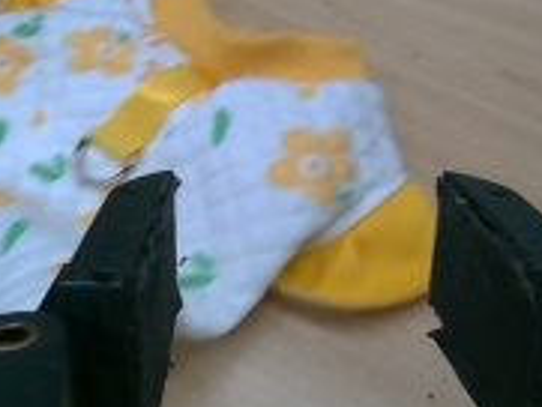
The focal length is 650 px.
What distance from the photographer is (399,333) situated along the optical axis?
195 mm

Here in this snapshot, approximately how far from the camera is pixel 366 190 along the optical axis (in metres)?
0.212

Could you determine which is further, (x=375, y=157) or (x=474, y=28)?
(x=474, y=28)

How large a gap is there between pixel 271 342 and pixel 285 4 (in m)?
0.179

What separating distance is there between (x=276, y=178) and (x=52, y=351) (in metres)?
0.142

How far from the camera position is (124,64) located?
0.249m

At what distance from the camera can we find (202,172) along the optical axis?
0.215 metres

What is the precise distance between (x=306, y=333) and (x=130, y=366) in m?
0.127

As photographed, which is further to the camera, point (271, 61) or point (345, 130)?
point (271, 61)

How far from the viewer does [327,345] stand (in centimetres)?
19.4

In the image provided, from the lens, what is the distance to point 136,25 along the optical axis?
0.884ft

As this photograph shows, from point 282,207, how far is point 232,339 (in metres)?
0.043

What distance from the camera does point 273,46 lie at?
24.4cm

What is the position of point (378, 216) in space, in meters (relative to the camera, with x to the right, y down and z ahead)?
(0.034, 0.004, 0.209)

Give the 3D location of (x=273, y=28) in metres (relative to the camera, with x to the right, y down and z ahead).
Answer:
(0.001, -0.081, 0.299)

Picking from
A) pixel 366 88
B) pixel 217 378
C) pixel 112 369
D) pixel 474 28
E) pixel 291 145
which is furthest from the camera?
pixel 474 28

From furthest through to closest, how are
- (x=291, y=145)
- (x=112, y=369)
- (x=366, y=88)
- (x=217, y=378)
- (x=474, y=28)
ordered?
(x=474, y=28) > (x=366, y=88) > (x=291, y=145) > (x=217, y=378) > (x=112, y=369)

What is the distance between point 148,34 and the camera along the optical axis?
265mm

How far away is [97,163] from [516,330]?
18.2cm

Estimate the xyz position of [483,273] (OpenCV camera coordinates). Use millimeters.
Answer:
(28, 9, 86)

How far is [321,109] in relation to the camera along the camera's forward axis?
8.64 inches

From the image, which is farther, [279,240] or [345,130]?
[345,130]

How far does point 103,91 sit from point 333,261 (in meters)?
0.111
